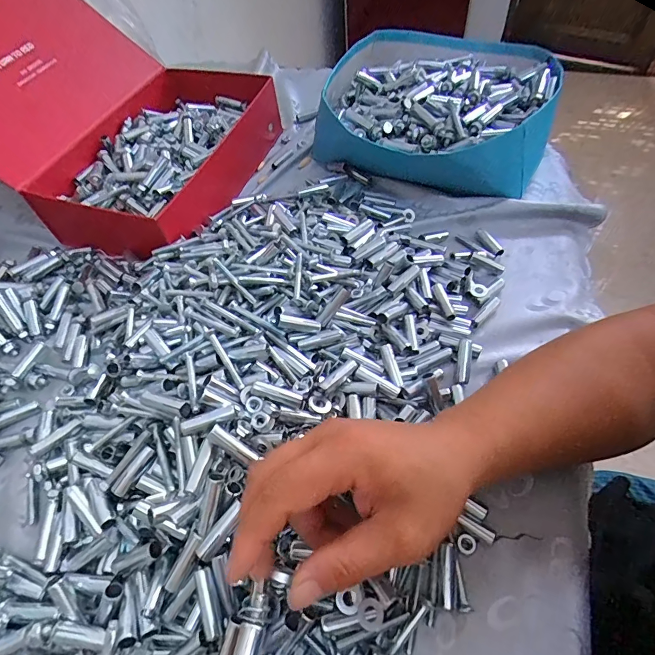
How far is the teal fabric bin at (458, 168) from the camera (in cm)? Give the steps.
Edges: (322, 88), (552, 128)
Real size ≈ 30.2 cm
Size in the image = √((552 - 322)² + (128 - 88)²) = 233 px
Focal length ≈ 400 px
Distance from the camera = focal length × real size / size in the image = 400 × 30.2 / 233 = 51.8 cm
